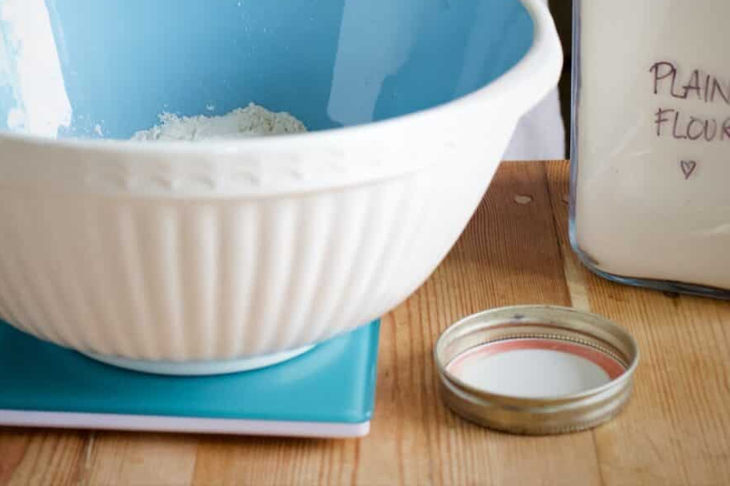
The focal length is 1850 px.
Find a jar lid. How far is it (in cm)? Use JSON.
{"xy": [537, 369], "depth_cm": 79.8}
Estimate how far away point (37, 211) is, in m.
0.709
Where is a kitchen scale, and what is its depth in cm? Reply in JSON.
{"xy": [171, 401], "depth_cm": 77.3}
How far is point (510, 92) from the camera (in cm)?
74.0
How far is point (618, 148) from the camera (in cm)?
85.1
